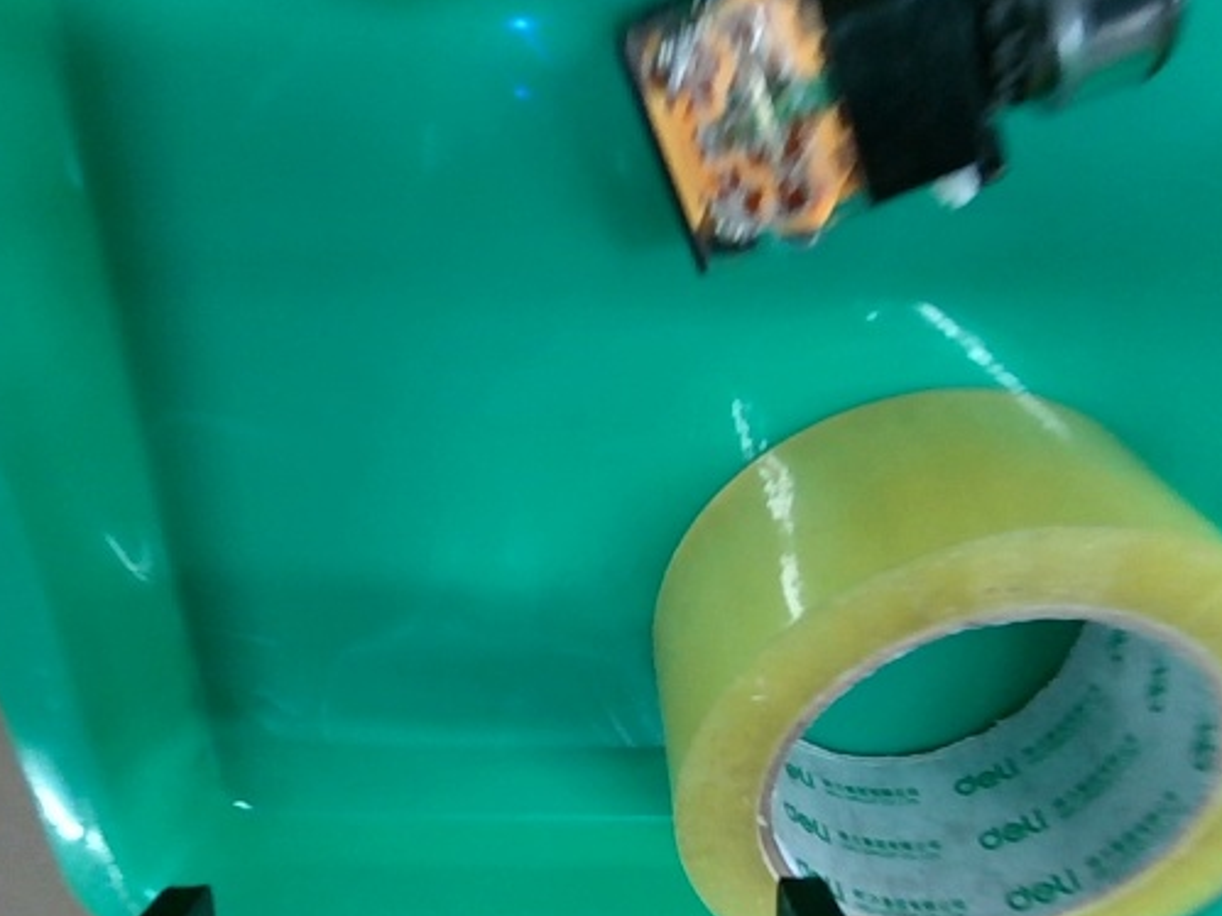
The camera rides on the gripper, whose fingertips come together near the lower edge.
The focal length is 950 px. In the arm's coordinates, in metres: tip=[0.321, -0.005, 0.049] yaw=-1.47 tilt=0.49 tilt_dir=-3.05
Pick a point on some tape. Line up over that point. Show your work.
Tape: at (995, 679)
Going straight down, the gripper lands at: (513, 688)
Error right in the image ~ 0.108 m
Error up in the image ~ -0.003 m
Image right, in the arm's axes = (cos(yaw), sin(yaw)) = (cos(-1.47), sin(-1.47)) = (0.101, -0.995)
Image up, in the arm's axes = (-sin(yaw), cos(yaw)) = (0.995, 0.101)
Move = error right * image right + error up * image up = 0.108 * (0.101, -0.995) + (-0.003) * (0.995, 0.101) = (0.008, -0.108) m
Goal = tip + move = (0.321, -0.005) + (0.008, -0.108) = (0.329, -0.113) m
Length of the move = sqrt(0.008**2 + (-0.108)**2) = 0.108 m
Already lined up (within 0.02 m)? 0.108 >= 0.02, so no
